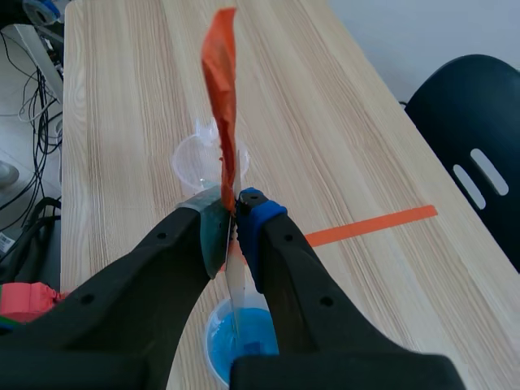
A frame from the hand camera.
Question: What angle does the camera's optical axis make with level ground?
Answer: 60 degrees

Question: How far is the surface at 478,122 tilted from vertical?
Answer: 16 degrees

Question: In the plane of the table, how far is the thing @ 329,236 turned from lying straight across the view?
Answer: 16 degrees

